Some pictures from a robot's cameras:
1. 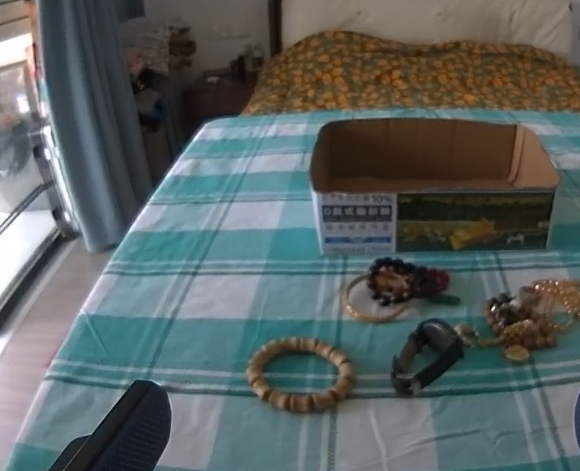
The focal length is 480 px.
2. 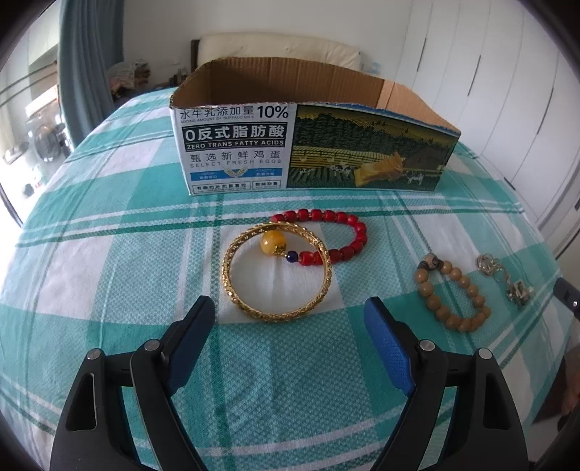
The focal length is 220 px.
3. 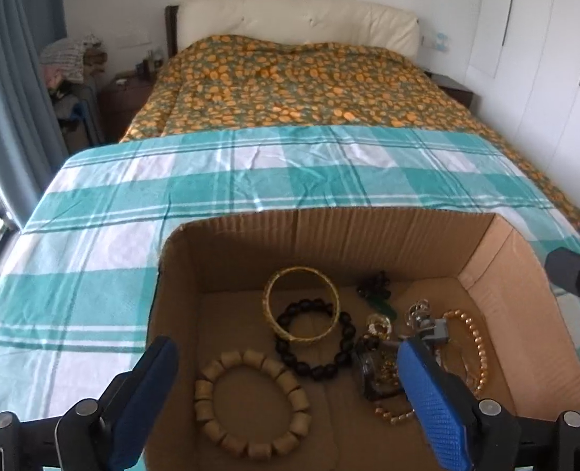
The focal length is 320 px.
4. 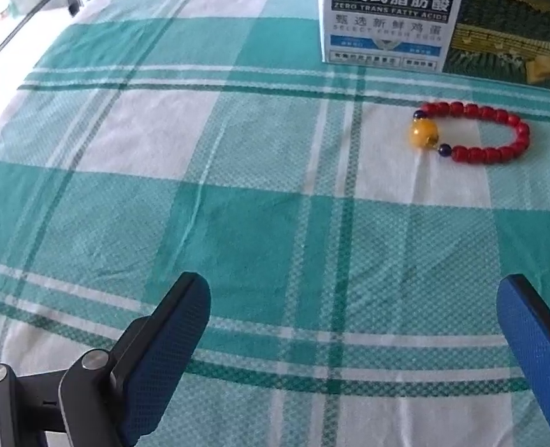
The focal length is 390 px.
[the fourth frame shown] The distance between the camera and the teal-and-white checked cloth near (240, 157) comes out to 22 cm.
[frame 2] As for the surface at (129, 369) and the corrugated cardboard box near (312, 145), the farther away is the corrugated cardboard box near (312, 145).
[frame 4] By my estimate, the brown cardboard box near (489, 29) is 20 cm from the camera.
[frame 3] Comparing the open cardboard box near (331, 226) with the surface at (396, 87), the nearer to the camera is the open cardboard box near (331, 226).
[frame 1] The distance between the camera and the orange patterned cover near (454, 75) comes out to 218 cm.
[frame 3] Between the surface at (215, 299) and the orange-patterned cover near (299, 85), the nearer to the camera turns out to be the surface at (215, 299).
